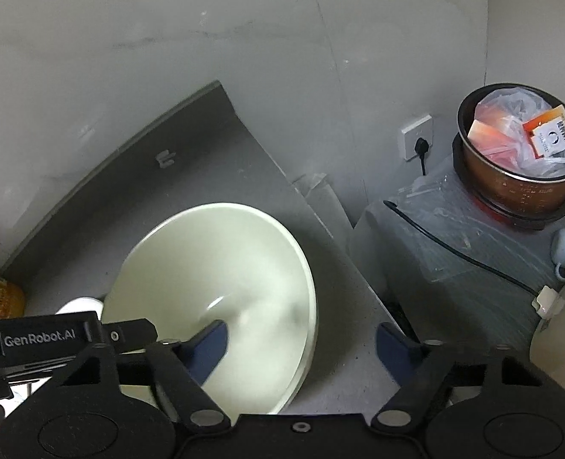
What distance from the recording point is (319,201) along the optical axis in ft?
1.838

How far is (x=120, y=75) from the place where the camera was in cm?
31.3

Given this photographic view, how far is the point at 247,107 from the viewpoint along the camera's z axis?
1.363 ft

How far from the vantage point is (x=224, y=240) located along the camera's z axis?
0.219m

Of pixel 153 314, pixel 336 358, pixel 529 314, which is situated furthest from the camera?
pixel 529 314

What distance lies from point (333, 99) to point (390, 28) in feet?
0.502

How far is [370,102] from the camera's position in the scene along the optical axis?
19.44 inches

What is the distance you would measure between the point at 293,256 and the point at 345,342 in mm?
77

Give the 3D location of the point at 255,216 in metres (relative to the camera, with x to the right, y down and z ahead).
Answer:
(-0.016, -0.008, 0.187)

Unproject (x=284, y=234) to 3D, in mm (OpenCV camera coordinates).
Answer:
(1, 2, 170)

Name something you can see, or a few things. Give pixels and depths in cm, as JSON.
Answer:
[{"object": "wall socket", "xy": [416, 137], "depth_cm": 58.9}, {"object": "brown pot", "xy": [519, 156], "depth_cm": 34.6}]

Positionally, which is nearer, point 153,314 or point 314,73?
point 153,314

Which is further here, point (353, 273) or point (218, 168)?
point (218, 168)

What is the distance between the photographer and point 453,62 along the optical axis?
48.8cm

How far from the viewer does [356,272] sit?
22.5 centimetres

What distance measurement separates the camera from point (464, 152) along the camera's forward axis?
0.438 metres

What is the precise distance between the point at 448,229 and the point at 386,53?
0.988 ft

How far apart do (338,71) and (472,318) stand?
1.354 feet
